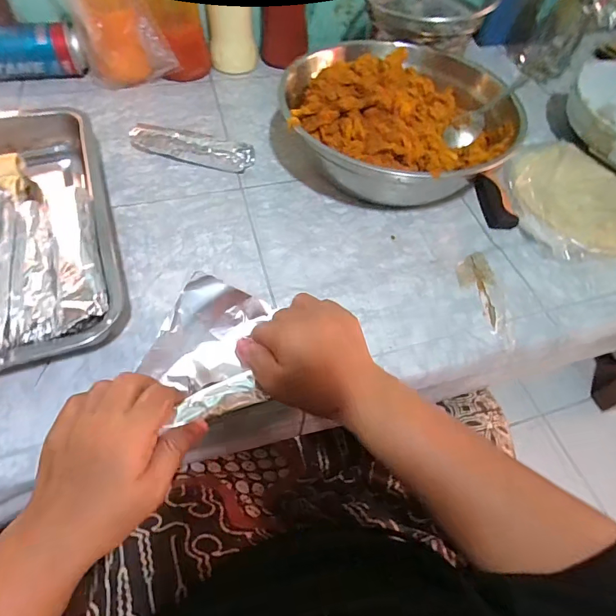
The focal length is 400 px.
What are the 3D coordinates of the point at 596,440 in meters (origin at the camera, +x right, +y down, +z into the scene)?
(0.867, 0.398, 1.189)

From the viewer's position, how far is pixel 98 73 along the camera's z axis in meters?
0.600

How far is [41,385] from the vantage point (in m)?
0.341

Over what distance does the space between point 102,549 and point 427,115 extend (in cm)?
53.5

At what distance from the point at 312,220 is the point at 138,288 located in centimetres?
20.8

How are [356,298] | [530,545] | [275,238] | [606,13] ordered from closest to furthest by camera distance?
[530,545] → [356,298] → [275,238] → [606,13]

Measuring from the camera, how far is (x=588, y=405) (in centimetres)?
121.0

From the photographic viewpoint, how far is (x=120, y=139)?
53.5cm

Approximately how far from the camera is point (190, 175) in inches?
19.93

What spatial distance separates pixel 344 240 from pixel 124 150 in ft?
1.033

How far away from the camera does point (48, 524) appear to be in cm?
23.7

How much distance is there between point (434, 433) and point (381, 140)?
31.7 centimetres

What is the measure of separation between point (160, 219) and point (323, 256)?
19.3 centimetres

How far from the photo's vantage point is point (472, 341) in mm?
389

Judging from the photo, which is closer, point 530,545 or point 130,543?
point 530,545

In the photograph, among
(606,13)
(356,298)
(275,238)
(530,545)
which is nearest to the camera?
(530,545)

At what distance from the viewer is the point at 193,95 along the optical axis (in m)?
0.608

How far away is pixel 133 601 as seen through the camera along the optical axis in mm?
376

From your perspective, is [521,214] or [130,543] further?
[521,214]

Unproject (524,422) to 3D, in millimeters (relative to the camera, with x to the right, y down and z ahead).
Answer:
(645, 343, 1185)

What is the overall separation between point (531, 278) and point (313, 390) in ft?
0.985

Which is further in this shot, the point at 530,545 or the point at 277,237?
the point at 277,237

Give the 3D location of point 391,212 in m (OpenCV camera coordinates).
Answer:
(0.103, -0.118, 0.495)
